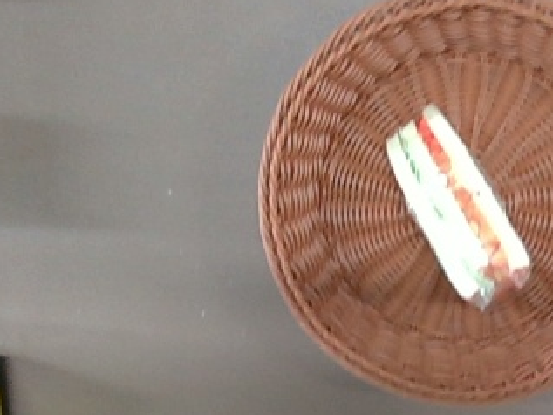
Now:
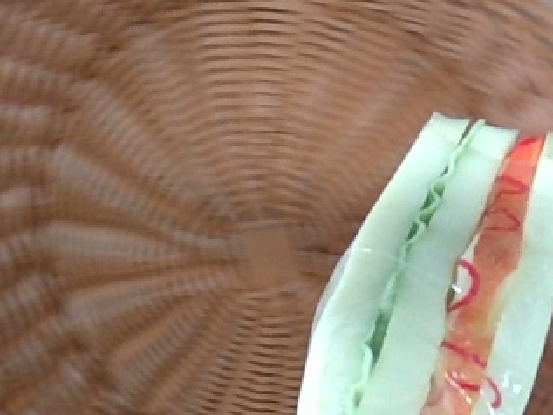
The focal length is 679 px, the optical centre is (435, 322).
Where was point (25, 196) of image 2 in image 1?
[315, 189]
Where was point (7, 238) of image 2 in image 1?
[308, 215]
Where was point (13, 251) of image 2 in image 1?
[311, 223]
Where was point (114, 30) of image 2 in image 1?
[366, 88]
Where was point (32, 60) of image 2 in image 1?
[328, 110]
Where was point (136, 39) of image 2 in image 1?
[377, 92]
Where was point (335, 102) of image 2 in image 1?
[492, 112]
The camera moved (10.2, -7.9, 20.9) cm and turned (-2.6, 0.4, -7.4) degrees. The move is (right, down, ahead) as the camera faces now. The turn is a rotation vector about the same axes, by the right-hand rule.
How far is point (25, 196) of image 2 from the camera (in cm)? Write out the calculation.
Match in image 1: (315, 189)
Lens distortion: small
Without the rotation = (315, 189) rotated by (2.6, -0.4, 7.4) degrees = (329, 142)
Parallax in x = 329 - 25 = 304 px
Pixels from centre = 329 - 435 = -106 px
Depth = (focal length * move right - pixels from centre * move ahead) / parallax = (679 * 10.2 - (-106) * 20.9) / 304 = (6925.8 - (-2215.4)) / 304 = 9141.2 / 304 = 30.1 cm
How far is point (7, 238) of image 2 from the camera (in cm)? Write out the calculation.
Match in image 1: (308, 215)
Lens distortion: small
Without the rotation = (308, 215) rotated by (2.6, -0.4, 7.4) degrees = (319, 167)
Parallax in x = 319 - 7 = 312 px
Pixels from centre = 319 - 435 = -116 px
Depth = (focal length * move right - pixels from centre * move ahead) / parallax = (679 * 10.2 - (-116) * 20.9) / 312 = (6925.8 - (-2424.4)) / 312 = 9350.2 / 312 = 30.0 cm
